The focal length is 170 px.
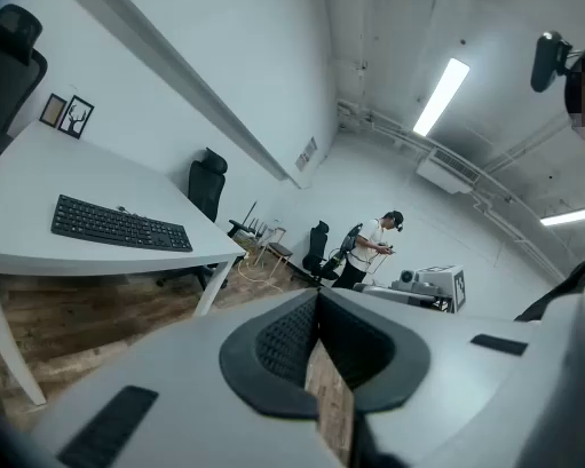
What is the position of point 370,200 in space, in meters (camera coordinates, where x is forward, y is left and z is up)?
(2.811, -1.375, 0.573)

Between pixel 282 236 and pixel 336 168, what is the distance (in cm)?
162.3

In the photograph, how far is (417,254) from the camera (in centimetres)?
253.4

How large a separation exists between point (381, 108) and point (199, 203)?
2742mm

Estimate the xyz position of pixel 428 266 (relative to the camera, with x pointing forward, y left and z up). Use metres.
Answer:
(2.467, -2.334, -0.635)

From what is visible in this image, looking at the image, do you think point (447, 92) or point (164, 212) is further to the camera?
point (447, 92)

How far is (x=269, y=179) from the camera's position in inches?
92.11

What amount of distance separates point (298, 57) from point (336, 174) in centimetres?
209.1

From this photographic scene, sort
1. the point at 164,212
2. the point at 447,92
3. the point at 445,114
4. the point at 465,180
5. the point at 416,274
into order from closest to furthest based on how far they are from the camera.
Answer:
the point at 416,274, the point at 164,212, the point at 447,92, the point at 445,114, the point at 465,180

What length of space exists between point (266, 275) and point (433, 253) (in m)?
2.789

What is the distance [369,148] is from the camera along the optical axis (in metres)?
2.861

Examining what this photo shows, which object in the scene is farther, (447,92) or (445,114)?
(445,114)

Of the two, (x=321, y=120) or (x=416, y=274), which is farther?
(x=321, y=120)

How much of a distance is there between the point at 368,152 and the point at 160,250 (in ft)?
11.218

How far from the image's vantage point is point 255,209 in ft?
8.205

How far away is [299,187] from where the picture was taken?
301.6cm

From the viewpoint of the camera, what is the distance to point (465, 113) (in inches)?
45.34

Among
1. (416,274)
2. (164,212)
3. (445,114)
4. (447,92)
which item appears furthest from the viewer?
(445,114)

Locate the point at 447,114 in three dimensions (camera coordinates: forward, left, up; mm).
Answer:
(1368, -1977, 1505)

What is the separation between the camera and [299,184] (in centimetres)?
291.3

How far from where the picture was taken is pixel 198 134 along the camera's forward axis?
1.170m

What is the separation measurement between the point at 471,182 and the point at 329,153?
2.560 meters

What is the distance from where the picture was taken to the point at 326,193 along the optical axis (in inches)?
119.14
